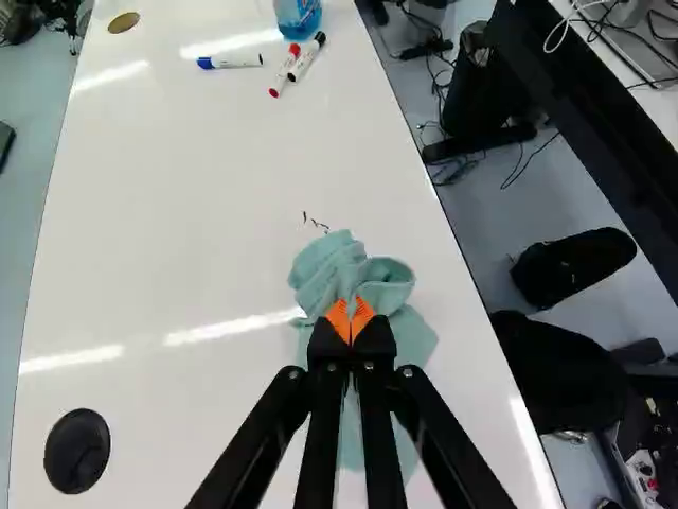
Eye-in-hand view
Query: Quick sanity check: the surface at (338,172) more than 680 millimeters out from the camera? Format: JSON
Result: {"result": false}
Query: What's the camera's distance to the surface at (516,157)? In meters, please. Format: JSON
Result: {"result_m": 1.290}
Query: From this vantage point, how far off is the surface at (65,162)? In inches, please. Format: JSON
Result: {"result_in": 16.0}
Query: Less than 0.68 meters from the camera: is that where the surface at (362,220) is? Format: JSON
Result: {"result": true}
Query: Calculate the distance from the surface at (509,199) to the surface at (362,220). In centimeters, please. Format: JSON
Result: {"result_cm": 117.7}
